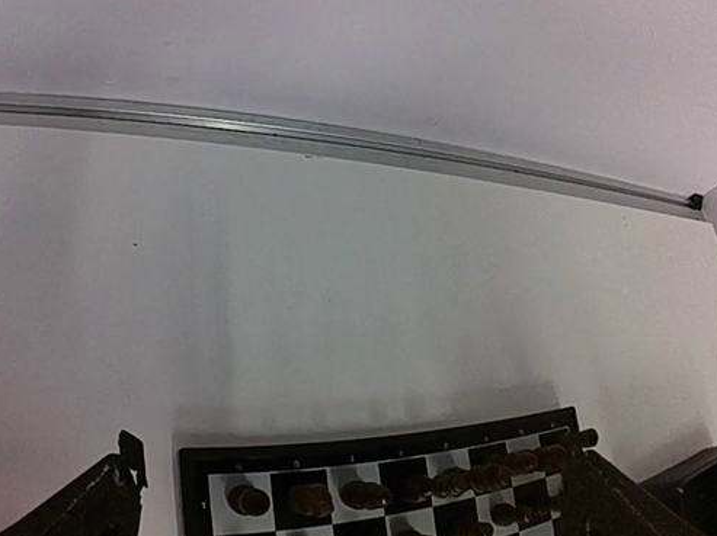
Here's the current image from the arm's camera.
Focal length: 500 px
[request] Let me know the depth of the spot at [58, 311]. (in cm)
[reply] 24.6 cm
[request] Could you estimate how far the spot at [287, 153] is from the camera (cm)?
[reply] 35.6 cm
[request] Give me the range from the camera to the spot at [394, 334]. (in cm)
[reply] 32.9 cm
